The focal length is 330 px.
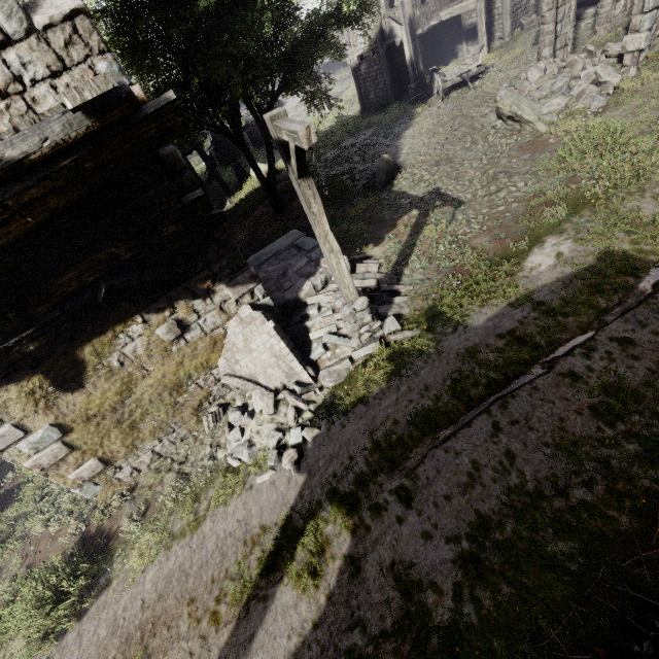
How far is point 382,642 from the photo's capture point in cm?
407

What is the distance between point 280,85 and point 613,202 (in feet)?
44.0

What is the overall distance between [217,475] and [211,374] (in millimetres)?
2202

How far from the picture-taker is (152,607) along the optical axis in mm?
5641

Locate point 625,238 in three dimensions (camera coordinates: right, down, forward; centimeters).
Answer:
(559, -172, 623)

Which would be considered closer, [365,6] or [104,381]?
[104,381]

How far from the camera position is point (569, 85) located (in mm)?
10141

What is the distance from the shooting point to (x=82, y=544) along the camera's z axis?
24.3 ft

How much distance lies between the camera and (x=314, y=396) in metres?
7.12

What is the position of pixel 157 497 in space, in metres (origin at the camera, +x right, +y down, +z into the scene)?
(-3.86, 3.77, 7.38)

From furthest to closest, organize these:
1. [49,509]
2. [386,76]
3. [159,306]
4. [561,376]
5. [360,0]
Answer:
[386,76]
[360,0]
[49,509]
[159,306]
[561,376]

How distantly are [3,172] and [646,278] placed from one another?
8.96 m

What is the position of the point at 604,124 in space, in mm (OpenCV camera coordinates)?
(7151, -5333, 8555)

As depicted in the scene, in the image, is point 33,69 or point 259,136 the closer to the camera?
point 33,69

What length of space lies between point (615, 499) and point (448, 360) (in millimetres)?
2952

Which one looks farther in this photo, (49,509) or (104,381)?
(49,509)

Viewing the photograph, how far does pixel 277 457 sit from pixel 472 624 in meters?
3.79

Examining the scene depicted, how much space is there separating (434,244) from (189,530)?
841cm

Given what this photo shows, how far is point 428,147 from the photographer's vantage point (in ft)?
43.2

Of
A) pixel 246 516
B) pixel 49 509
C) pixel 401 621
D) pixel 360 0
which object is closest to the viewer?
pixel 401 621

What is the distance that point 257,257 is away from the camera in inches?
418

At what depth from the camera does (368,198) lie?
12633mm

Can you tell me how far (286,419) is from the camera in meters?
6.84
